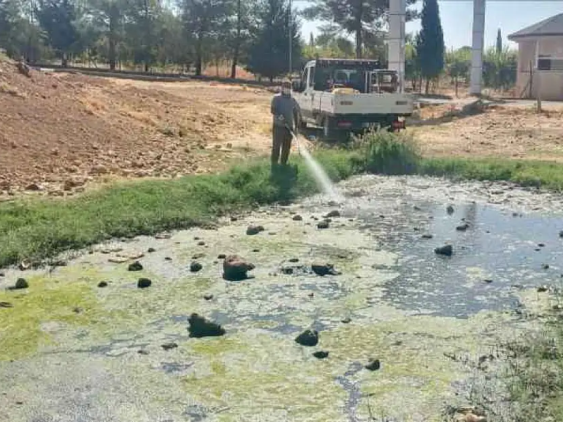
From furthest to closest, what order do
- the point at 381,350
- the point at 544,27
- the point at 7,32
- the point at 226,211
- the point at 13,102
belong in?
the point at 7,32 > the point at 544,27 > the point at 13,102 > the point at 226,211 > the point at 381,350

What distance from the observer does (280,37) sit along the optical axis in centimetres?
4969

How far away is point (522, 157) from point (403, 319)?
11144mm

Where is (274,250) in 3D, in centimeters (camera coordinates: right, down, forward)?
(-9, 49, 891)

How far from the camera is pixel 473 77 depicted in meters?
33.3

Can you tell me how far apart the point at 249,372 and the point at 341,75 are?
52.4ft

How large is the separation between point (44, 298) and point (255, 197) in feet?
18.0

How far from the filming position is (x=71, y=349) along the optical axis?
578 cm

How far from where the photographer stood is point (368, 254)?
875cm

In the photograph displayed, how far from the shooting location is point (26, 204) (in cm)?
1001

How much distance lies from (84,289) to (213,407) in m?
3.01

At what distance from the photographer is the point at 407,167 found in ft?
50.4

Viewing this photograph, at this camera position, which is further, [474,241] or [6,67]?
[6,67]

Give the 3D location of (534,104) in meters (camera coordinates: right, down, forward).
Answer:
(9.79, -4.10, 28.11)

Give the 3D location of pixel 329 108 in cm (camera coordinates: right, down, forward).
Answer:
(122, -260, 1846)

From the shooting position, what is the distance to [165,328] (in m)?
6.24

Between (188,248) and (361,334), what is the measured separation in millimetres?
3529

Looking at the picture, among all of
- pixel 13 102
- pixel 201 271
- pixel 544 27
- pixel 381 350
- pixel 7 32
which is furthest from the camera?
pixel 7 32

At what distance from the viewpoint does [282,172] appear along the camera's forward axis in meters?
13.2

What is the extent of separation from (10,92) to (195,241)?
7.76 m

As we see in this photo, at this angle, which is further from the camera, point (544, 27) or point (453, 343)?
point (544, 27)

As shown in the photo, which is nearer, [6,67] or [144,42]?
[6,67]

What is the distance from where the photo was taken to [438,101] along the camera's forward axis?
34.3 metres
